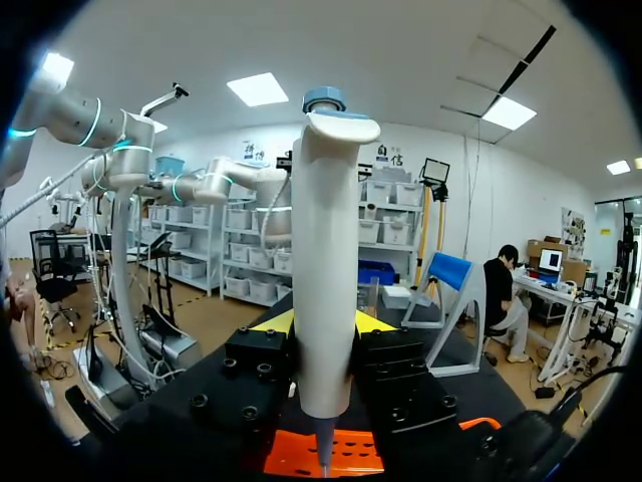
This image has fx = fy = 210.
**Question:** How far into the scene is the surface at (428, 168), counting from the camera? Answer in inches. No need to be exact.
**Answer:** 71 in.

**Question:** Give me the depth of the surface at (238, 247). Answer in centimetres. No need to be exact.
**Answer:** 250 cm.

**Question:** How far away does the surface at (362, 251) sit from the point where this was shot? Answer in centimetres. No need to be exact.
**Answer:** 272 cm.

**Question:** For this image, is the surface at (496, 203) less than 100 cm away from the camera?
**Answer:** No.

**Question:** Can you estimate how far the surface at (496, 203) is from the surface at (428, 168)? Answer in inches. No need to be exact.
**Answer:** 63 in.

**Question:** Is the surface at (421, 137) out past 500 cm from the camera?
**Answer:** No.

